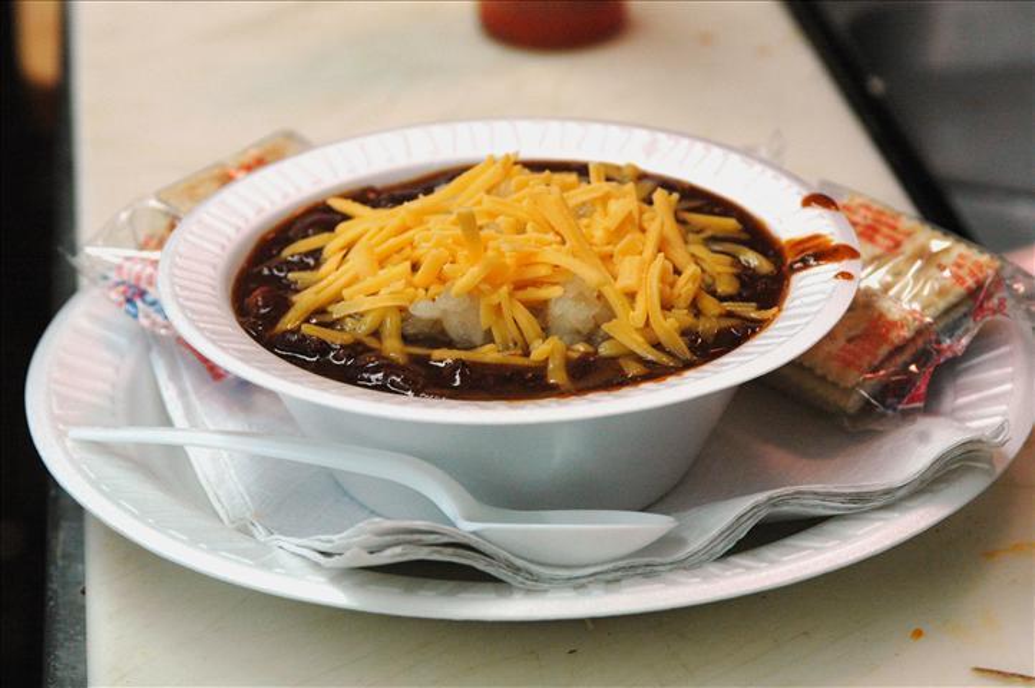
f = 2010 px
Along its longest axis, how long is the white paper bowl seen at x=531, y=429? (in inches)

It measures roughly 5.5 inches.

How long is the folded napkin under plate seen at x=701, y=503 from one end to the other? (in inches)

It's 6.9 inches long.

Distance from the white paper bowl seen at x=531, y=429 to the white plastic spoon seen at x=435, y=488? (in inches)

0.9 inches or so.

